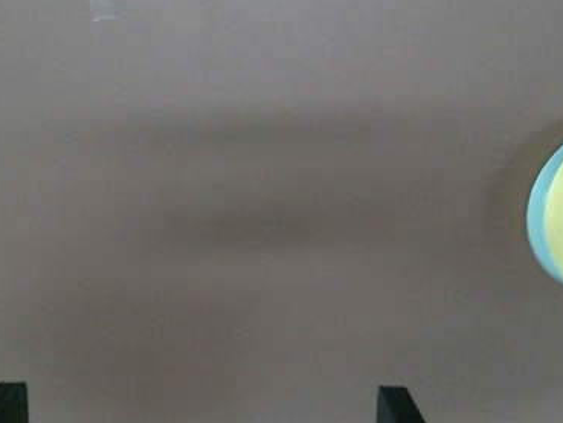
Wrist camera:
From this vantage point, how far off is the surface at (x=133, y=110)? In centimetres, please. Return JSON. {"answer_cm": 55.0}
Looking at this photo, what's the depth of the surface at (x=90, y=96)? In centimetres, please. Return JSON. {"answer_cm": 54.4}
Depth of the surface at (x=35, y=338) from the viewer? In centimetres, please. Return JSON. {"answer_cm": 62.0}
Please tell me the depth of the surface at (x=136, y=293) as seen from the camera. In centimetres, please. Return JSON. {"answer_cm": 60.8}
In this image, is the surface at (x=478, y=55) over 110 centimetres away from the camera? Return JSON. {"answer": false}
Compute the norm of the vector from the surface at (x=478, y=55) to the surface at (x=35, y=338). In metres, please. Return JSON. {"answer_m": 0.528}
